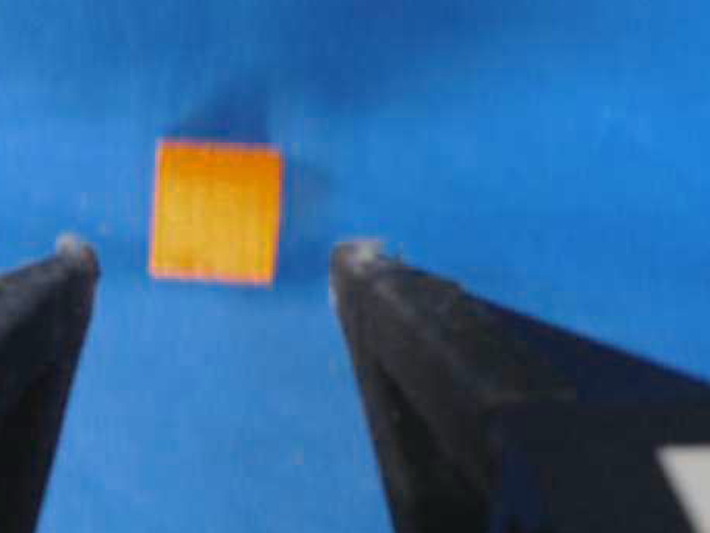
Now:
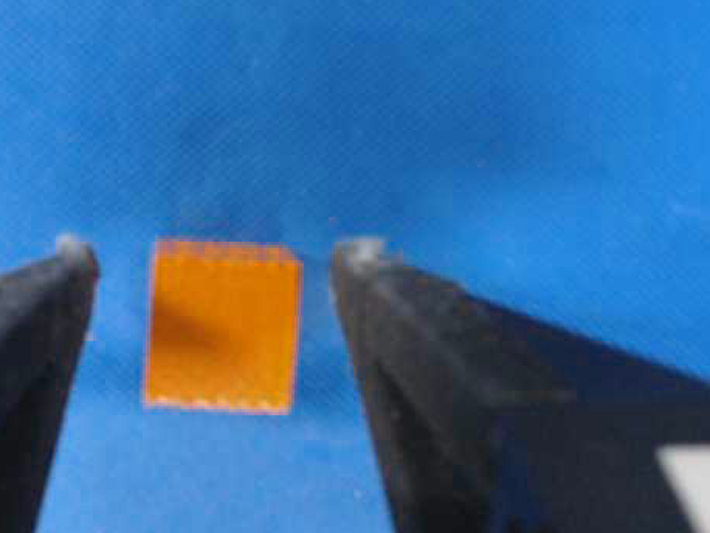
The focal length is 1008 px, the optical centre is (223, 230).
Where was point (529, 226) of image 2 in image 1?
[479, 134]
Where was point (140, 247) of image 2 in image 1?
[147, 149]
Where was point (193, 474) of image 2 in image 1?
[191, 345]
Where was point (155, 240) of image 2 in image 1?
[160, 144]
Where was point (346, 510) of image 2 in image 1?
[321, 377]
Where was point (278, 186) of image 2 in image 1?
[265, 98]
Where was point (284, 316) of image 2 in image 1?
[268, 200]
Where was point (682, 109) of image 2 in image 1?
[610, 34]
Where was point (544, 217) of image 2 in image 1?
[492, 126]
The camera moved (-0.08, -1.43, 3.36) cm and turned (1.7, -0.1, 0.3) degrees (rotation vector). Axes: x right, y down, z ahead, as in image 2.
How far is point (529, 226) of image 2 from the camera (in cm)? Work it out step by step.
In image 1: (479, 134)
Lens distortion: small
Corrected for the turn = (479, 134) rotated by (-1.7, 0.1, -0.3) degrees = (480, 163)
Disparity in y = 163 - 226 = -63 px
Pixels from centre = 163 - 230 = -67 px
Depth = (focal length * move down - pixels from centre * move ahead) / disparity = (1008 * (-1.43) - (-67) * 3.36) / (-63) = (-1441.44 - (-225.12)) / (-63) = -1216.32 / (-63) = 19.3 cm
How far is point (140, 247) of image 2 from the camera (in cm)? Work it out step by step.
In image 1: (147, 149)
Lens distortion: small
Corrected for the turn = (147, 149) rotated by (-1.7, 0.1, -0.3) degrees = (149, 179)
Disparity in y = 179 - 247 = -68 px
Pixels from centre = 179 - 230 = -51 px
Depth = (focal length * move down - pixels from centre * move ahead) / disparity = (1008 * (-1.43) - (-51) * 3.36) / (-68) = (-1441.44 - (-171.36)) / (-68) = -1270.08 / (-68) = 18.7 cm
